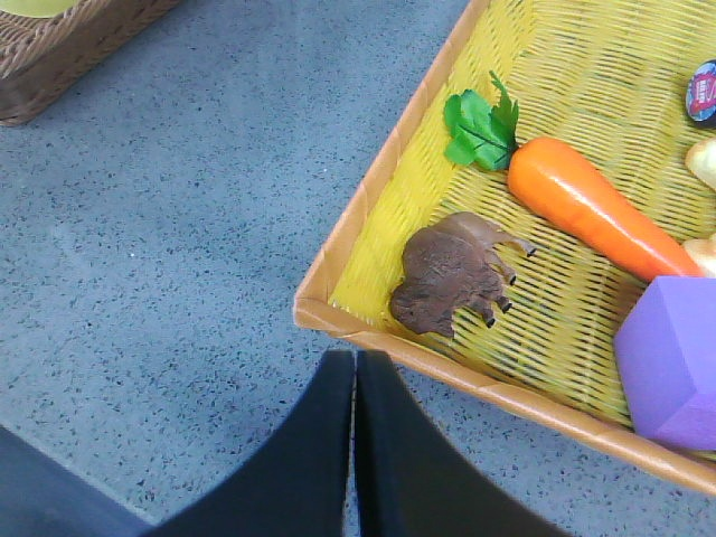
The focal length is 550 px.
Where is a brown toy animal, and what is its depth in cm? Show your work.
Location: (451, 260)
Opposite edges: (403, 254), (509, 301)
Span in the image = √((509 − 403)² + (301 − 254)²) = 116 px
True span ≈ 5.9 cm
Depth = focal length × true span ÷ span in the image = 550 × 5.9 ÷ 116 = 28.0 cm
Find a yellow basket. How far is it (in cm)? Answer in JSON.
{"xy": [597, 72], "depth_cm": 43.3}
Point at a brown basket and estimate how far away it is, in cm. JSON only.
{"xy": [46, 53], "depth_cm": 36.4}
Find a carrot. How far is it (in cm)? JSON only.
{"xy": [553, 179], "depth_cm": 32.4}
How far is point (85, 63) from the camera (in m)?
0.39
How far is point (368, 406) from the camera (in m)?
0.09
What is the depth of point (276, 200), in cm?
35.5
